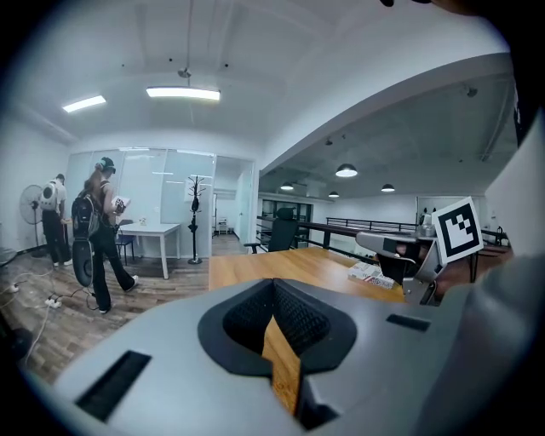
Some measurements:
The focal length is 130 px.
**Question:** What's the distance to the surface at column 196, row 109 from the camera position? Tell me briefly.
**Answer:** Looks like 2.42 meters.

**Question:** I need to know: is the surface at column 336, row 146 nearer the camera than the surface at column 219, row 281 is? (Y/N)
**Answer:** N

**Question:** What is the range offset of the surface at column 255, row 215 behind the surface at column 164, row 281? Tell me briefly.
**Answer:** The surface at column 255, row 215 is 1.78 meters farther back.

